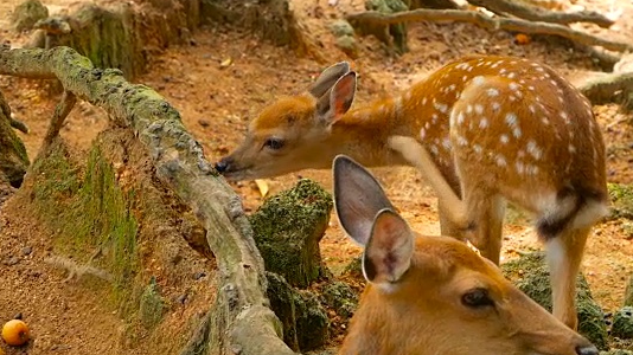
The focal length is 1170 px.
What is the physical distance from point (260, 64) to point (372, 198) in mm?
6861

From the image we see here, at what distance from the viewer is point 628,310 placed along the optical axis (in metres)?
6.22

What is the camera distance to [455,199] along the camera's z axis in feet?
20.8

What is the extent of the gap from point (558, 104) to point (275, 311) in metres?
1.96

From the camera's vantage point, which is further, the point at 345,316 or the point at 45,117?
the point at 45,117

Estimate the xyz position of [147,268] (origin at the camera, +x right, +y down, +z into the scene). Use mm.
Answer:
(-760, 408, 5277)

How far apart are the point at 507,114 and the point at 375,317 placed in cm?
239

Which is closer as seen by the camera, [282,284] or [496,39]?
[282,284]

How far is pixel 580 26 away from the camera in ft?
44.8

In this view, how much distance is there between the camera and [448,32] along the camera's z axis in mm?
13175

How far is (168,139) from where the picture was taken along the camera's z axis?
5.30 m

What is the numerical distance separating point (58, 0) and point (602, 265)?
17.1ft

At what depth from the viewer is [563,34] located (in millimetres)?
12484

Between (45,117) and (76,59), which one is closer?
(76,59)

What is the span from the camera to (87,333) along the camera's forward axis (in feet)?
17.8

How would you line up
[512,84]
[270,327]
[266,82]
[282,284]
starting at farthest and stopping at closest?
[266,82], [512,84], [282,284], [270,327]

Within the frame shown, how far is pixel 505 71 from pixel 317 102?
51.4 inches

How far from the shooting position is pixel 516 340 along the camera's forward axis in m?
3.85

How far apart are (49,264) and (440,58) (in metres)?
7.39

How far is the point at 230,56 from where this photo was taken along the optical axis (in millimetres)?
10682

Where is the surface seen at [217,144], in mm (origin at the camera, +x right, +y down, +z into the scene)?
(-793, -261, 9400)

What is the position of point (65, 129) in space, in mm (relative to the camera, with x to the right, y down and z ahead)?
(-1861, -356, 8687)

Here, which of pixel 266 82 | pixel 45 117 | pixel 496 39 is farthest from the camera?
pixel 496 39
